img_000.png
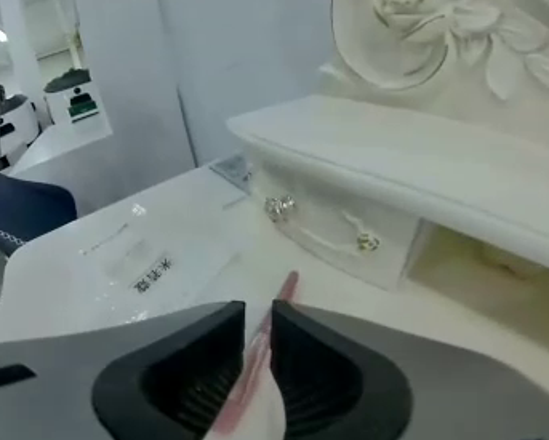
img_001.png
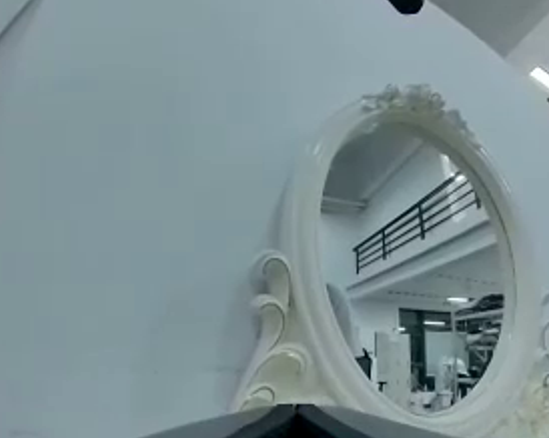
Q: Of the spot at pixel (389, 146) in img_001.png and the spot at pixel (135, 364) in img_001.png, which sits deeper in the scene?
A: the spot at pixel (389, 146) in img_001.png
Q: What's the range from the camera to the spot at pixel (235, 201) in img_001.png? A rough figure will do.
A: 49 centimeters
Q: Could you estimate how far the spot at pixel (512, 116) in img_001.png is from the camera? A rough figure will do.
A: 81 centimeters
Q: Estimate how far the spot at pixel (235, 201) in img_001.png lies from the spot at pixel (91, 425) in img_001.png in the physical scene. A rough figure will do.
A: 39 centimeters
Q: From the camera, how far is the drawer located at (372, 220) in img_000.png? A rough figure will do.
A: 14 centimeters
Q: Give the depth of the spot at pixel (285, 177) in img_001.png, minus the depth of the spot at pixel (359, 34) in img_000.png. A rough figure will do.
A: 34 centimeters
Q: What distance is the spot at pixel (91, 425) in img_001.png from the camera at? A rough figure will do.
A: 32 centimeters
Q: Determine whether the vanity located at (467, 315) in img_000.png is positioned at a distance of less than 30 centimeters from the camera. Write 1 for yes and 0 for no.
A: 1
